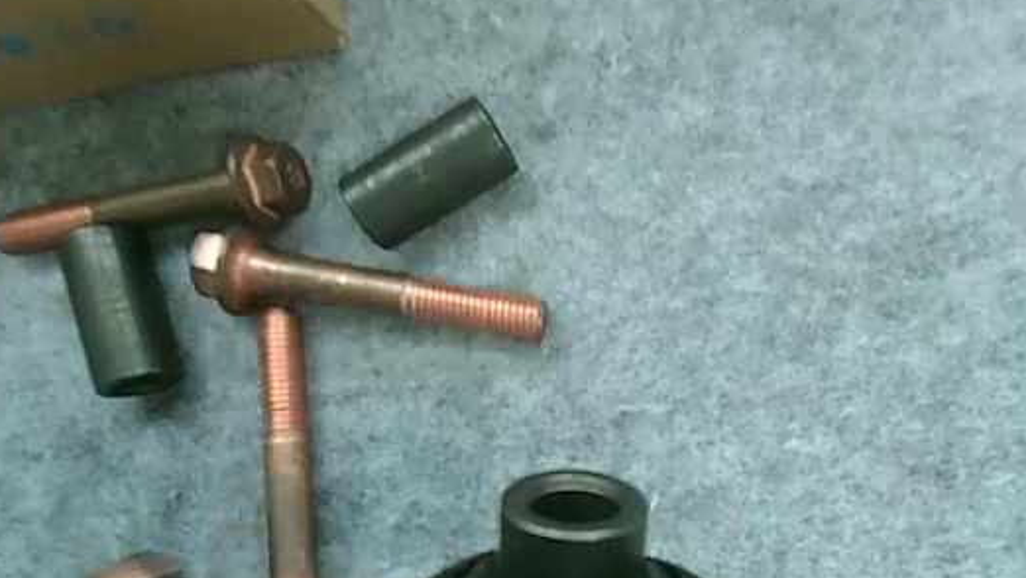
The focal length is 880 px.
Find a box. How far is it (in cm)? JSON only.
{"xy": [77, 16], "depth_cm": 17.5}
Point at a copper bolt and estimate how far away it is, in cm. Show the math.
Position in the image: (242, 274)
Edge pixels: (193, 261), (539, 339)
Span in the image = √((539 - 193)² + (339 - 261)²) = 355 px
True span ≈ 7.4 cm
Depth = focal length · true span / span in the image = 880 · 7.4 / 355 = 18.3 cm
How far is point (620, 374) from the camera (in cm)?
19.0
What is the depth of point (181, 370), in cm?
19.6
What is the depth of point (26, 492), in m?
0.205
